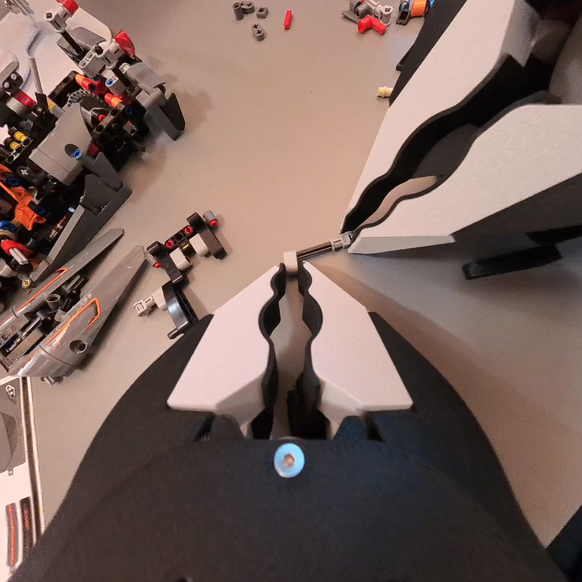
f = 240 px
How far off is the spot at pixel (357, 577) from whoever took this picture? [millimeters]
Approximately 36 millimeters.

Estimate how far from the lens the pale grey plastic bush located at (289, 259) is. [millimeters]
Approximately 149 millimeters.

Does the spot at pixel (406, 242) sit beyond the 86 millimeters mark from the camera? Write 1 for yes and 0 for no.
1

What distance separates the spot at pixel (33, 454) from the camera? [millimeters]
Approximately 159 millimeters.

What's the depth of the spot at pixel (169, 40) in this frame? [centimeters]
Approximately 22.4 centimeters.

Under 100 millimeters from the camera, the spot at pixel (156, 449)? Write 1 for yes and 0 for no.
1

